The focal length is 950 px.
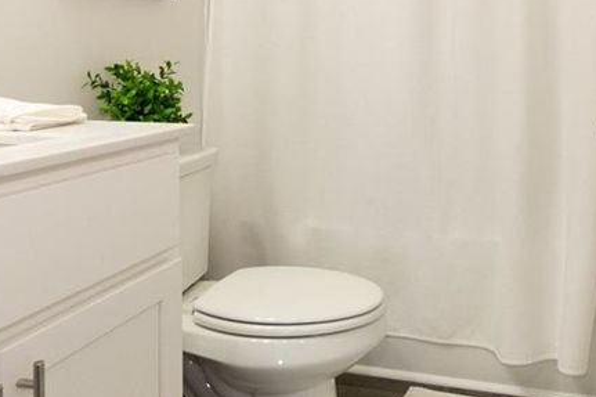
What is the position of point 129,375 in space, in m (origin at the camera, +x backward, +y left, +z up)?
(-1.47, 0.26, -0.27)

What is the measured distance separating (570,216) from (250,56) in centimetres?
101

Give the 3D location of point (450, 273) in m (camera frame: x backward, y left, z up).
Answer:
(-2.77, -0.43, -0.21)

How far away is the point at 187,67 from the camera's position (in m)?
2.74

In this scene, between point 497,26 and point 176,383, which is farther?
point 497,26

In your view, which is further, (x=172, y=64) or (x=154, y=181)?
(x=172, y=64)

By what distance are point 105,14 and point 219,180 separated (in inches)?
31.7

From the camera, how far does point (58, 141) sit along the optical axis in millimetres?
1296

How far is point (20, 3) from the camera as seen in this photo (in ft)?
6.24

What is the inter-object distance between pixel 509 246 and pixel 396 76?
1.86 feet

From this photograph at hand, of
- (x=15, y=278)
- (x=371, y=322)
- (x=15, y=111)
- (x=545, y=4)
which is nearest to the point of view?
(x=15, y=278)

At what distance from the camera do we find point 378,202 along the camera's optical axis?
278 cm

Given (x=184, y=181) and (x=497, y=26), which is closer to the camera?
(x=184, y=181)

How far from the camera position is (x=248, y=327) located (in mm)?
2034

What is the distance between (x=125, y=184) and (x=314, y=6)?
147cm

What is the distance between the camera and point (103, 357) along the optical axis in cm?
138

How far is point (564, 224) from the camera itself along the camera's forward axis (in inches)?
103

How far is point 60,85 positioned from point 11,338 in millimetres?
1023

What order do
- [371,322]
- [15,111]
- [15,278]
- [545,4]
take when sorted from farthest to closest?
[545,4]
[371,322]
[15,111]
[15,278]

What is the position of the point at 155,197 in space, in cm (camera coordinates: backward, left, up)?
(-153, 23, 0)

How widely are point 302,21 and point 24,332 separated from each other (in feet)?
5.78

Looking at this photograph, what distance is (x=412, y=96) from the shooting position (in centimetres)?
269

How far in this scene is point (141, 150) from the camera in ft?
4.85
